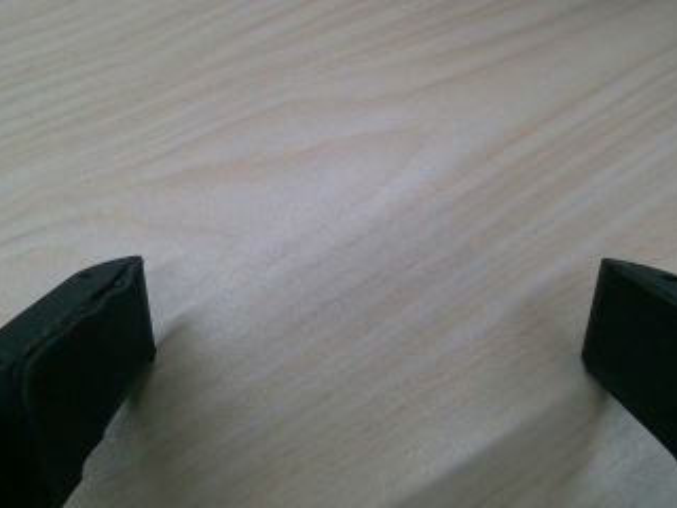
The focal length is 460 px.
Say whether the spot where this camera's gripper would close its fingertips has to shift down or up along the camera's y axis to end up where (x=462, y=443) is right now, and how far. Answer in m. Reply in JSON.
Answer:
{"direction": "down", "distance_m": 0.031}

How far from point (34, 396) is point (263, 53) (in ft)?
0.38

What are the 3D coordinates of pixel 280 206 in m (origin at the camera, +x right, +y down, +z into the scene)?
(-0.015, -0.012, 0.116)

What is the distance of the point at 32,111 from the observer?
0.420 feet

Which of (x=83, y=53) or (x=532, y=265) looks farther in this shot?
(x=83, y=53)

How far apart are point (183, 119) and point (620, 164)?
12.0cm

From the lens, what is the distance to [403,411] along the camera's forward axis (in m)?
0.10

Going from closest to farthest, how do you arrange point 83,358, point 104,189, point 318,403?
point 83,358
point 318,403
point 104,189

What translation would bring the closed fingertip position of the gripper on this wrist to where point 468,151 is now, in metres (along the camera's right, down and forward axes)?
(0.029, -0.035, 0.011)

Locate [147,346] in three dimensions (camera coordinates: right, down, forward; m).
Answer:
(-0.039, 0.019, 0.092)

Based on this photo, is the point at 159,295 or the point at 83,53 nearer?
the point at 159,295

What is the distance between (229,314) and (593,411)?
0.264 feet

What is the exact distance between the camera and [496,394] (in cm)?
9.7

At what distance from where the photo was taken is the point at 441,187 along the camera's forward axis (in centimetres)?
12.0

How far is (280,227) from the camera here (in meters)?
0.11

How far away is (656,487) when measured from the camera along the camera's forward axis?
0.297 feet

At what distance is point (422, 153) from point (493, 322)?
49mm

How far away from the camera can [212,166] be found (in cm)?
12.1

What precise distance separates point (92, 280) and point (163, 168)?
5.4 centimetres

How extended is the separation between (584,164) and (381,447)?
0.297ft

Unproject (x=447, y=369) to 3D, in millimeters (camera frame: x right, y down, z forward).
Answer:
(23, 25, 99)

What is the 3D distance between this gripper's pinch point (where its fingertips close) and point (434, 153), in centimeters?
4.1

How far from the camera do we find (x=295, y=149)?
124 millimetres

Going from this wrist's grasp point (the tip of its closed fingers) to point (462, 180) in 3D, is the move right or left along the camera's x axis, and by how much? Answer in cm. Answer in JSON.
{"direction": "right", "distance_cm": 2.6}

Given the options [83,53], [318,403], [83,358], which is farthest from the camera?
[83,53]

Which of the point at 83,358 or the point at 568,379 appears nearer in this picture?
the point at 83,358

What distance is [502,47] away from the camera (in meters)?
0.14
